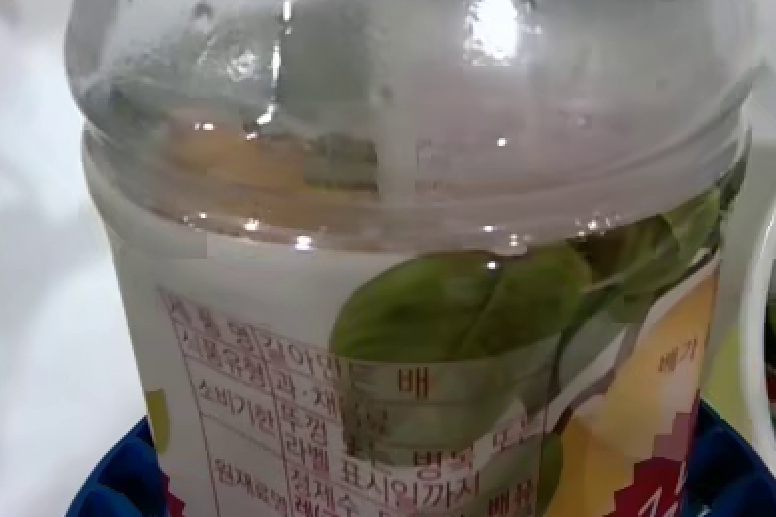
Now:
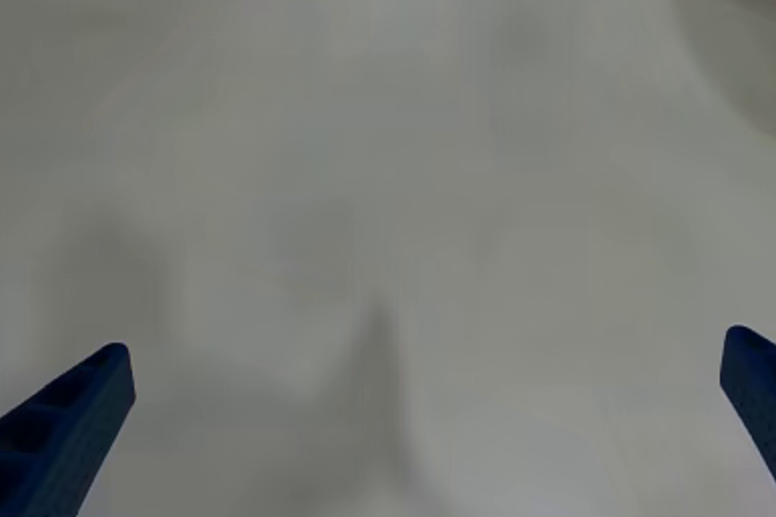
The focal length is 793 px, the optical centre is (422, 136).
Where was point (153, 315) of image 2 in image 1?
out of view
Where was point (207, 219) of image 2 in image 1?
out of view
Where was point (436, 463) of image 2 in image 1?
out of view
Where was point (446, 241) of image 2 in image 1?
out of view
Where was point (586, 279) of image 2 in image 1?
out of view
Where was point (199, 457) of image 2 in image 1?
out of view
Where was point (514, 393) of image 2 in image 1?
out of view
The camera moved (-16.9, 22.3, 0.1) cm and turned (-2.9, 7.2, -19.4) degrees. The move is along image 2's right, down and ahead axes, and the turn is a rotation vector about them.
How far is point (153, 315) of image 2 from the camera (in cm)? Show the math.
Match in image 1: out of view, so can't triangulate
Depth ≈ 33.7 cm
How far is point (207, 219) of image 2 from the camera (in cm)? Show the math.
Match in image 1: out of view, so can't triangulate
Depth ≈ 35.5 cm
